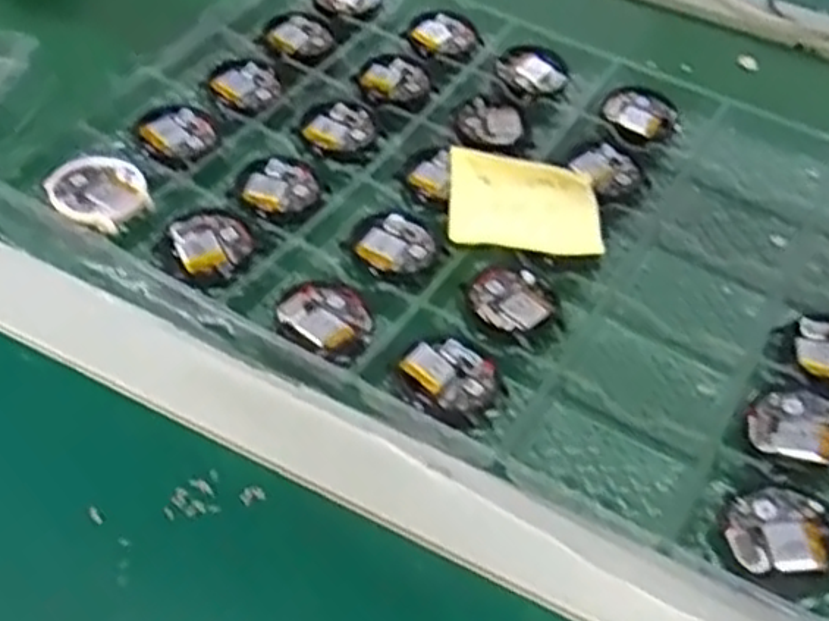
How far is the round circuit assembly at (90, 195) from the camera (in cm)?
45.4
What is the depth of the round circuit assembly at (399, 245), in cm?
45.3
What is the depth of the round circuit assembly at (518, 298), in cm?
43.5
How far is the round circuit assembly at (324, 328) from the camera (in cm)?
41.2
